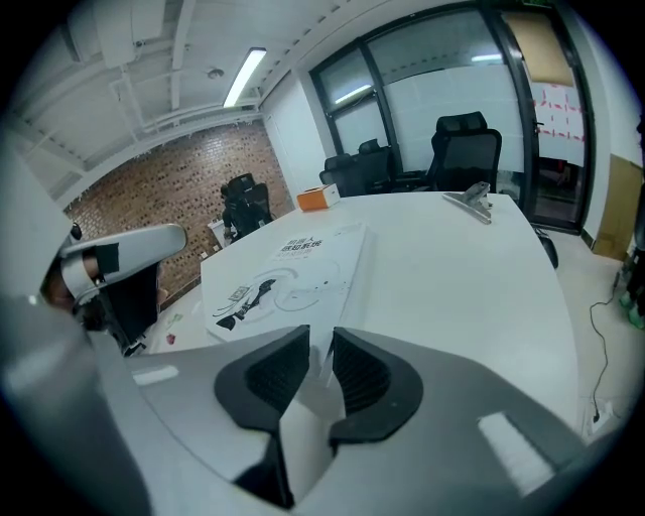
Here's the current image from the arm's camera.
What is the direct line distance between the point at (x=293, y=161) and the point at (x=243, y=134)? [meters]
1.2
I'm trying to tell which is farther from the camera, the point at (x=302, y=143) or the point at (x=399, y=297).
point at (x=302, y=143)
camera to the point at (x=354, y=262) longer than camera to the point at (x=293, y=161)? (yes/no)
No
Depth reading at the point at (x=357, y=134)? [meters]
1.9
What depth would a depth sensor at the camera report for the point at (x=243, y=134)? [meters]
2.3
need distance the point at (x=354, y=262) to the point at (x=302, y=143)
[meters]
2.7
